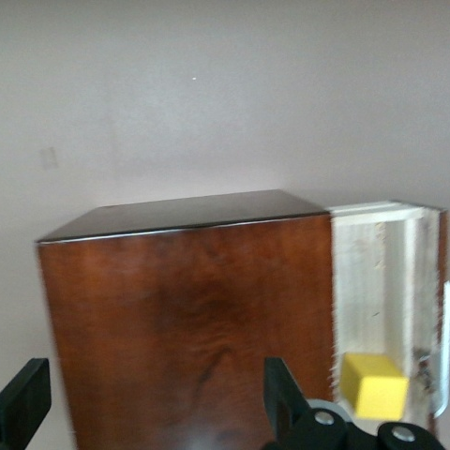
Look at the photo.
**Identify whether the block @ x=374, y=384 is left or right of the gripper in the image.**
right

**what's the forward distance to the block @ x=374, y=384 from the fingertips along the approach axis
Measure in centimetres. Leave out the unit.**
19.7

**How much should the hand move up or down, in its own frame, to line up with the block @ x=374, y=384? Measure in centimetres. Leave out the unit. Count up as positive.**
-11.6

